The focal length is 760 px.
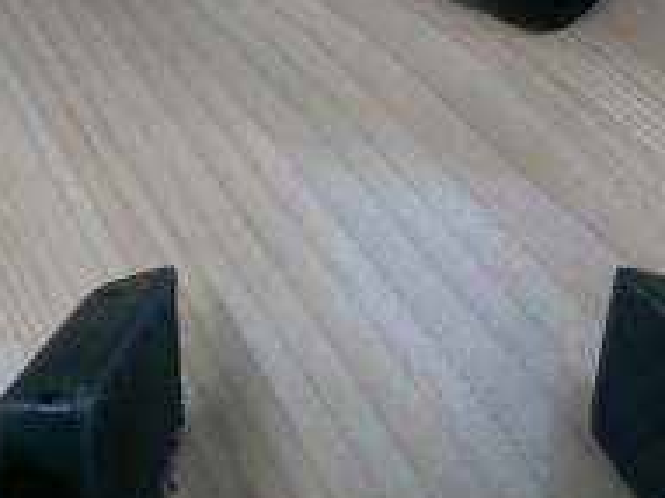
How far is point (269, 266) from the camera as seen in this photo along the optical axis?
0.119 m

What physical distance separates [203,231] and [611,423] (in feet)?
0.221

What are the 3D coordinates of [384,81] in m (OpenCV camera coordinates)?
(0.009, -0.031, 0.141)

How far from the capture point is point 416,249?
0.121 m

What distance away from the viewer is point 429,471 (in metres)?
0.101

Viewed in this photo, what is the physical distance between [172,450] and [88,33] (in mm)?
90

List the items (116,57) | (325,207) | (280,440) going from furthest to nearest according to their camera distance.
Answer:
(116,57), (325,207), (280,440)

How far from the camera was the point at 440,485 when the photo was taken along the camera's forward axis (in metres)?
0.100

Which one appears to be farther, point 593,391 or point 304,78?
point 304,78

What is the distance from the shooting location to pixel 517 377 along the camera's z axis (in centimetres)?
10.9

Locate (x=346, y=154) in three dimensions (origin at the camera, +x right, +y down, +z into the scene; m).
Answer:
(0.002, -0.016, 0.132)

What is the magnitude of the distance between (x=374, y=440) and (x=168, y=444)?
0.028 m

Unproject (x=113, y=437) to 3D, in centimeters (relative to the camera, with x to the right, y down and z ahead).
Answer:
(-1.9, 1.6, 6.3)

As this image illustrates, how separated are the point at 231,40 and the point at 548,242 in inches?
2.81

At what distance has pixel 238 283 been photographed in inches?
4.63

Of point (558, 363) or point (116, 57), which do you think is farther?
point (116, 57)

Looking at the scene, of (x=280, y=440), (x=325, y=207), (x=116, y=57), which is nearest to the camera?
(x=280, y=440)

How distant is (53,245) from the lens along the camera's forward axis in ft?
0.400

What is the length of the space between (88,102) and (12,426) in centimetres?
9.3

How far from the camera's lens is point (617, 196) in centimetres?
12.6

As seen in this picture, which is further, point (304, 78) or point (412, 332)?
point (304, 78)

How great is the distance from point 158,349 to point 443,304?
0.163ft

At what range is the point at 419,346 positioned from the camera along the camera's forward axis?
4.39 inches
